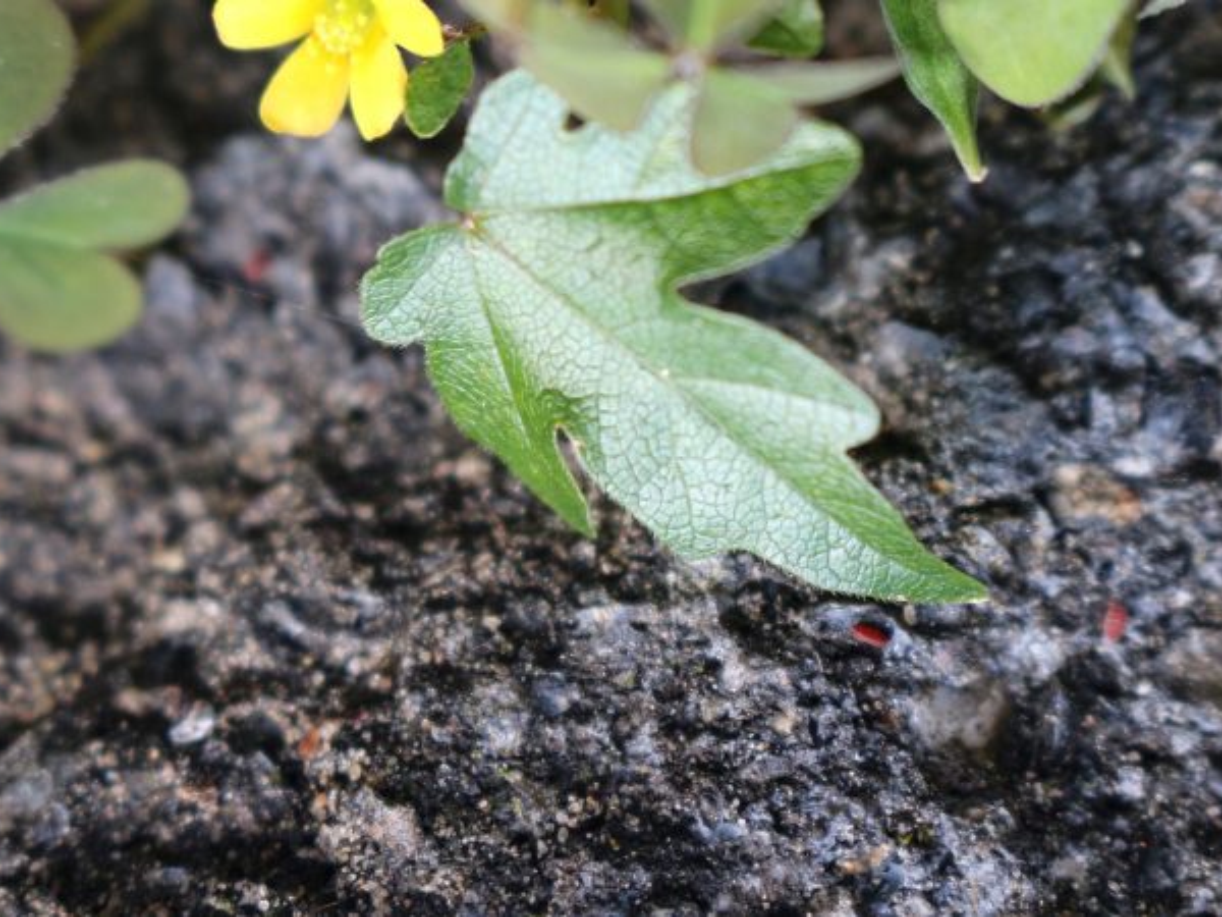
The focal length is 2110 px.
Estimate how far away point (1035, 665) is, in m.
0.09
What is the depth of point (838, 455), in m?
0.09
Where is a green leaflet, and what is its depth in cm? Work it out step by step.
Pixel: (638, 343)
Endpoints: (461, 159), (968, 600)
Size in pixels = √((968 - 461)² + (600 - 159)²) = 672 px
Actual size ≈ 2.8 cm
Depth = focal length · actual size / size in pixels = 2110 · 2.8 / 672 = 8.8 cm
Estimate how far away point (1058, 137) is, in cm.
10.0
